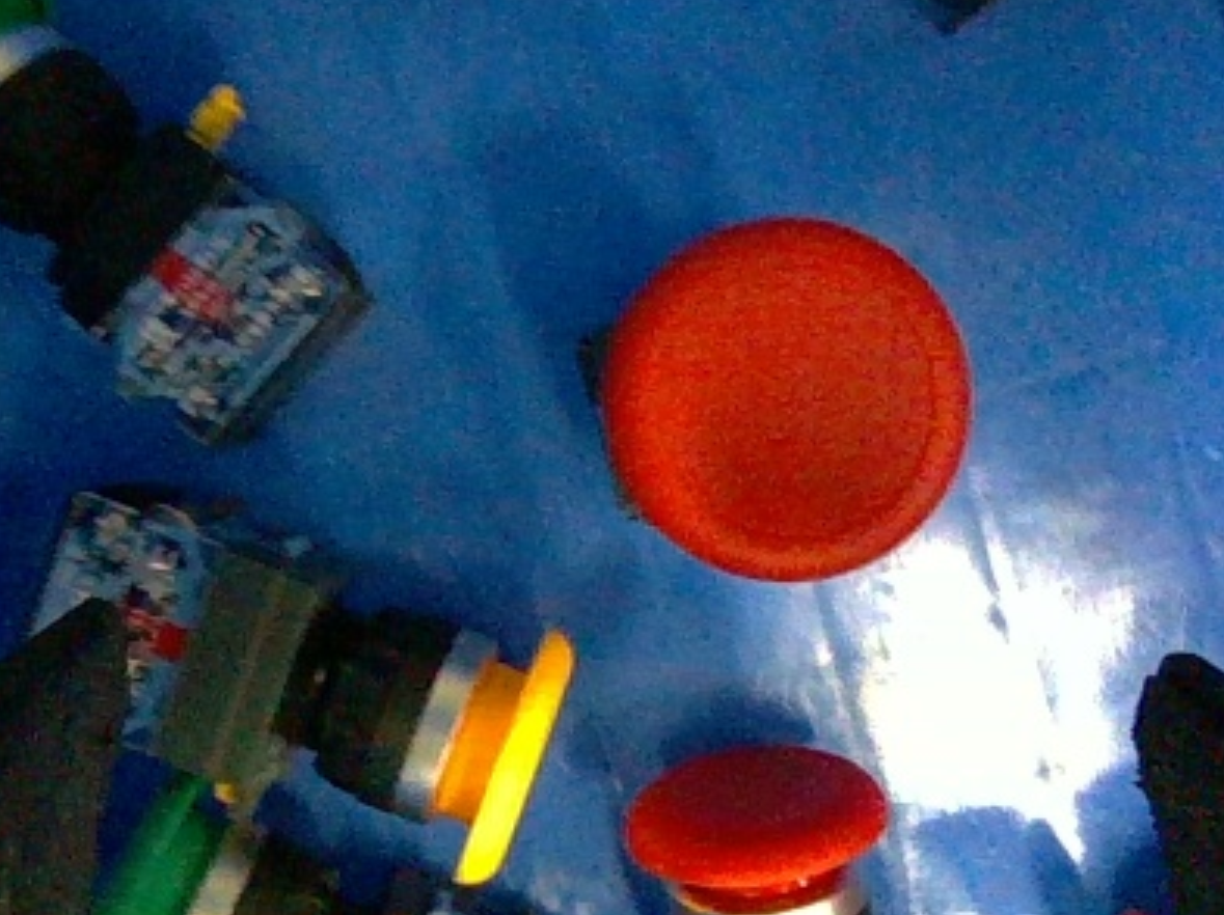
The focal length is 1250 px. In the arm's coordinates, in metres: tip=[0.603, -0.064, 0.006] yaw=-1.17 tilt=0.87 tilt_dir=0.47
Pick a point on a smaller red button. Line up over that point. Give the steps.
Smaller red button: pixel (758, 820)
Going straight down, the gripper lands at: (608, 732)
Gap right in the image: about 0.020 m
Gap up in the image: about -0.013 m
Image right, in the arm's axes = (cos(yaw), sin(yaw)) = (cos(-1.17), sin(-1.17)) = (0.390, -0.921)
Image up, in the arm's axes = (-sin(yaw), cos(yaw)) = (0.921, 0.390)
Move = gap right * image right + gap up * image up = 0.020 * (0.390, -0.921) + (-0.013) * (0.921, 0.390) = (-0.004, -0.023) m
Goal = tip + move = (0.603, -0.064) + (-0.004, -0.023) = (0.599, -0.087) m
Length of the move = sqrt((-0.004)^2 + (-0.023)^2) = 0.023 m
Already lined up (within 0.02 m)? 0.023 >= 0.02, so no
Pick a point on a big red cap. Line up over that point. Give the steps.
Big red cap: pixel (789, 399)
Going straight down, the gripper lands at: (608, 732)
Gap right in the image: about 0.018 m
Gap up in the image: about 0.027 m
Image right, in the arm's axes = (cos(yaw), sin(yaw)) = (cos(-1.17), sin(-1.17)) = (0.390, -0.921)
Image up, in the arm's axes = (-sin(yaw), cos(yaw)) = (0.921, 0.390)
Move = gap right * image right + gap up * image up = 0.018 * (0.390, -0.921) + 0.027 * (0.921, 0.390) = (0.032, -0.006) m
Goal = tip + move = (0.603, -0.064) + (0.032, -0.006) = (0.635, -0.070) m
Length of the move = sqrt(0.032^2 + (-0.006)^2) = 0.033 m
Already lined up (within 0.02 m)? 0.033 >= 0.02, so no
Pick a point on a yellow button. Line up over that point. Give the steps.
Yellow button: pixel (506, 754)
Going straight down, the gripper lands at: (608, 732)
Gap right in the image: about -0.014 m
Gap up in the image: about -0.005 m
Image right, in the arm's axes = (cos(yaw), sin(yaw)) = (cos(-1.17), sin(-1.17)) = (0.390, -0.921)
Image up, in the arm's axes = (-sin(yaw), cos(yaw)) = (0.921, 0.390)
Move = gap right * image right + gap up * image up = -0.014 * (0.390, -0.921) + (-0.005) * (0.921, 0.390) = (-0.010, 0.011) m
Goal = tip + move = (0.603, -0.064) + (-0.010, 0.011) = (0.593, -0.053) m
Length of the move = sqrt((-0.010)^2 + 0.011^2) = 0.015 m
Already lined up (within 0.02 m)? 0.015 < 0.02, so yes
